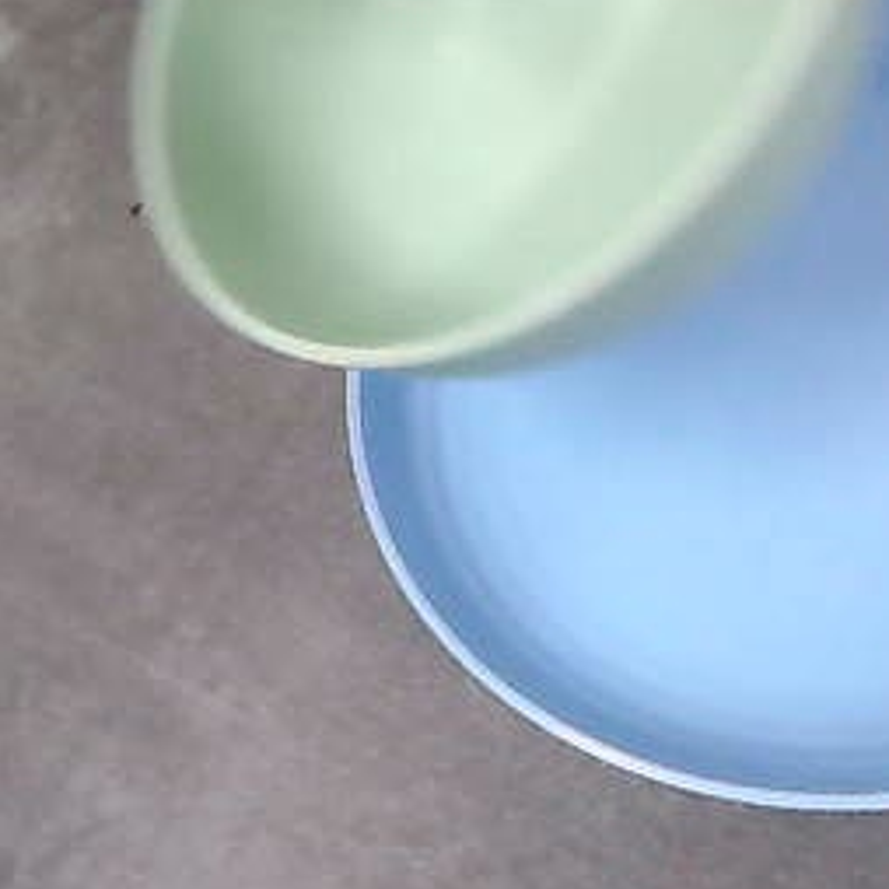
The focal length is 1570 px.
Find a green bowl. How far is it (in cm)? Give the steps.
Location: (470, 96)
Endpoints: (138, 61), (855, 61)
Size in pixels = 855 - 138 = 717 px
Real size ≈ 13.4 cm
Distance = focal length * real size / size in pixels = 1570 * 13.4 / 717 = 29.3 cm
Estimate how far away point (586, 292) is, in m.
0.256
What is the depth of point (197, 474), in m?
0.394
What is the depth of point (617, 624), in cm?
34.1
